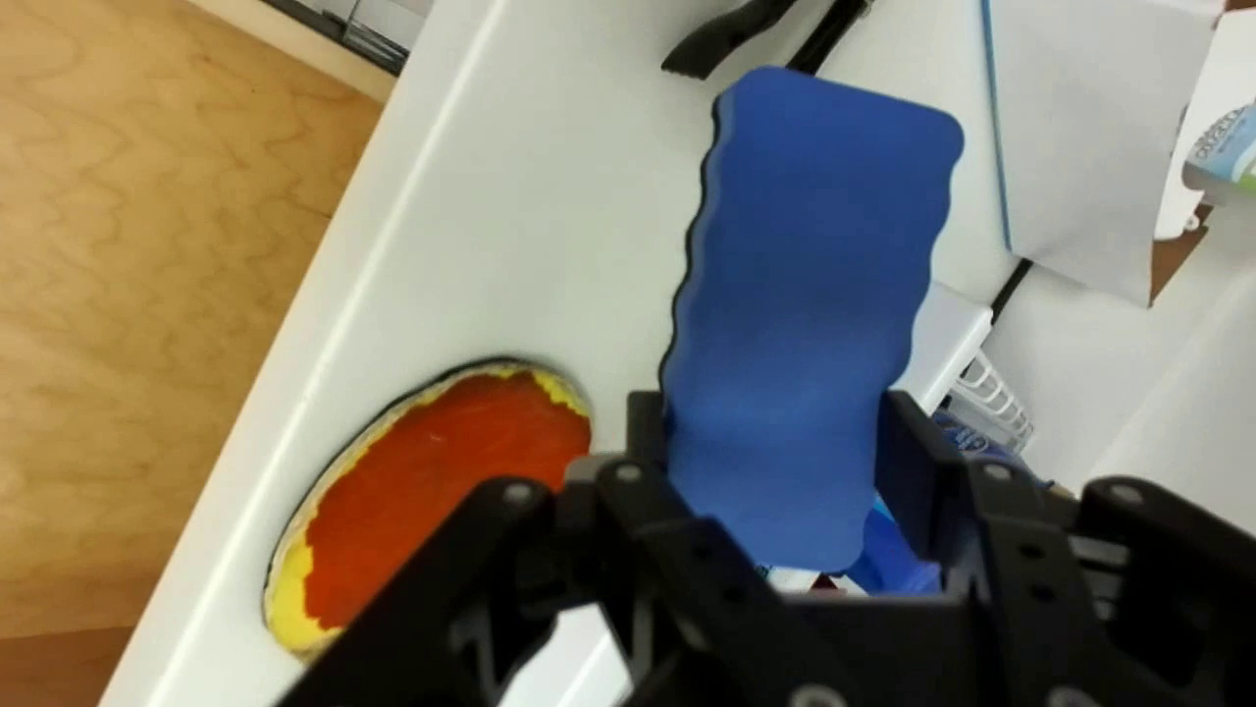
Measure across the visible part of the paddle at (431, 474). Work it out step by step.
Real size ≈ 15.6 cm
Edges: (263, 593), (567, 380)
Size in pixels = √((567 - 263)² + (593 - 380)²) = 371 px
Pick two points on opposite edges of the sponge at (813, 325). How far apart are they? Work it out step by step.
Real size ≈ 5.3 cm
Edges: (677, 294), (909, 347)
Size in pixels = √((909 - 677)² + (347 - 294)²) = 238 px
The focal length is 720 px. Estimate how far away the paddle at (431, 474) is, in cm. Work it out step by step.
Distance = focal length · real size / size in pixels = 720 · 15.6 / 371 = 30.3 cm
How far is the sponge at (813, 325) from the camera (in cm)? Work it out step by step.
Distance = focal length · real size / size in pixels = 720 · 5.3 / 238 = 16.0 cm
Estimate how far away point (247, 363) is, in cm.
42.4
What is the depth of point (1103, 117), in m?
0.448
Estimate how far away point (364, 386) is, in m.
0.283
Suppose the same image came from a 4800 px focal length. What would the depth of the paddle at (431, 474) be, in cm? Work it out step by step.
Distance = focal length · real size / size in pixels = 4800 · 15.6 / 371 = 201.8 cm
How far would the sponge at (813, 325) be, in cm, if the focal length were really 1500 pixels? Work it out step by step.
Distance = focal length · real size / size in pixels = 1500 · 5.3 / 238 = 33.4 cm
